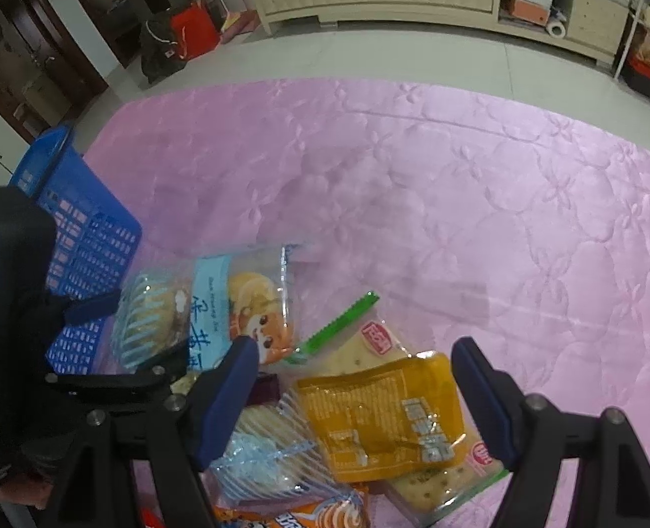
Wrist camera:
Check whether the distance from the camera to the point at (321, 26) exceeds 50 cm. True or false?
True.
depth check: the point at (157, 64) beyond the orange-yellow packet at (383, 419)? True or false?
True.
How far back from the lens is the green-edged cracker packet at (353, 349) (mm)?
154 mm.
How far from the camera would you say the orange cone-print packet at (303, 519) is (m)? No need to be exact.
0.12 m.
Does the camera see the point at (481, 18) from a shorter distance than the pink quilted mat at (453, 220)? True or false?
False.
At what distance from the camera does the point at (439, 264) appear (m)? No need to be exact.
0.17 m.
